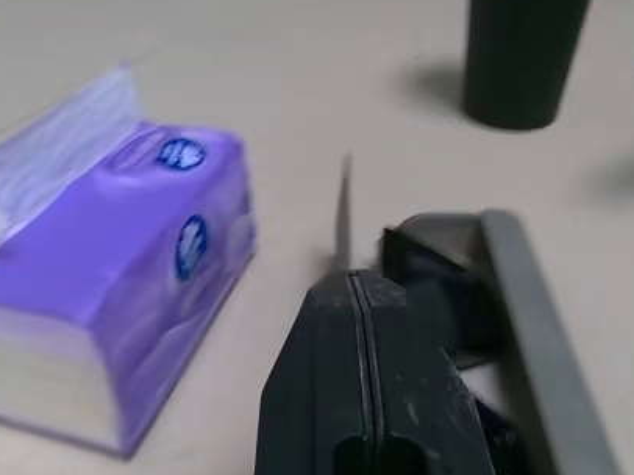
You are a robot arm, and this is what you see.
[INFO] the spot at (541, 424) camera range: 0.19 m
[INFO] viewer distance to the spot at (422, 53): 0.53 m
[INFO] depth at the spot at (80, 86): 0.50 m
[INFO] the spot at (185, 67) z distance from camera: 0.52 m
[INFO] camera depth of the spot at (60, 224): 0.21 m
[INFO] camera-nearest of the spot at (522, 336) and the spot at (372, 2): the spot at (522, 336)
